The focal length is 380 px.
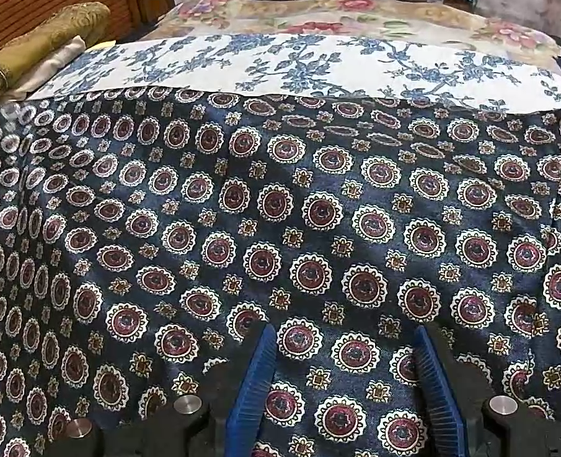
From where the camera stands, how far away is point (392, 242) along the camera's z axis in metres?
0.12

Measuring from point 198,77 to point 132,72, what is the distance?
0.271 feet

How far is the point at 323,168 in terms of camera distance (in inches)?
5.76

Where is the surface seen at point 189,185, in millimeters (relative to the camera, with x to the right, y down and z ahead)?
(-40, -18, 166)

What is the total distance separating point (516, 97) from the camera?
0.20 metres

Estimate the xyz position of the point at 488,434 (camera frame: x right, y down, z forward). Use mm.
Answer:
(41, 43, 62)

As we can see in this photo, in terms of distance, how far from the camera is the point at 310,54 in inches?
10.27

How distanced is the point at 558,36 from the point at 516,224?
208.4 cm

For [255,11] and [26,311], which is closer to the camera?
[26,311]

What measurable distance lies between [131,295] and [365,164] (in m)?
0.10

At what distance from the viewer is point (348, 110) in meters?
0.17

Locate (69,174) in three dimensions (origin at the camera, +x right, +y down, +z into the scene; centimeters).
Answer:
(-11.1, -2.8, 17.8)

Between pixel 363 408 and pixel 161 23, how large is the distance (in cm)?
152.7

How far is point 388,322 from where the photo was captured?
4.56 inches

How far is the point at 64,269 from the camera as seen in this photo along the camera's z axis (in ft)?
0.45

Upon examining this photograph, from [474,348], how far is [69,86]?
38.5 cm

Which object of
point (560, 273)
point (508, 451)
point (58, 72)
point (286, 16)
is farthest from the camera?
point (286, 16)

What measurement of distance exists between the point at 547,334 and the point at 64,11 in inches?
21.93

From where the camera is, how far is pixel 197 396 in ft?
0.27

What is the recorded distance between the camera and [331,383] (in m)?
0.11

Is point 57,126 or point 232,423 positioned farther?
point 57,126

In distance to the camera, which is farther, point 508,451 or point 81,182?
point 81,182

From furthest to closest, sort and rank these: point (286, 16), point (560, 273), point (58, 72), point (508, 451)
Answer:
1. point (286, 16)
2. point (58, 72)
3. point (560, 273)
4. point (508, 451)
